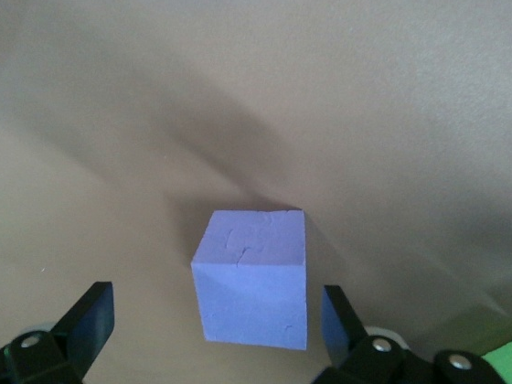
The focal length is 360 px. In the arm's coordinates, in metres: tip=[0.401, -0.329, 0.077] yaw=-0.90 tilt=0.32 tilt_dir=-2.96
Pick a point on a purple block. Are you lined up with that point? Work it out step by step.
Purple block: at (249, 267)
Going straight down, the gripper lands at: (229, 263)
Error right in the image ≈ 0.010 m
Error up in the image ≈ 0.002 m
Image right, in the arm's axes = (cos(yaw), sin(yaw)) = (cos(-0.90), sin(-0.90)) = (0.622, -0.783)
Image up, in the arm's axes = (-sin(yaw), cos(yaw)) = (0.783, 0.622)
Move = error right × image right + error up × image up = 0.010 × (0.622, -0.783) + 0.002 × (0.783, 0.622) = (0.008, -0.007) m
Target = tip + move = (0.401, -0.329) + (0.008, -0.007) = (0.409, -0.336) m
Distance to move = √(0.008² + (-0.007)²) = 0.011 m
Lined up (within 0.02 m)? 0.011 < 0.02, so yes
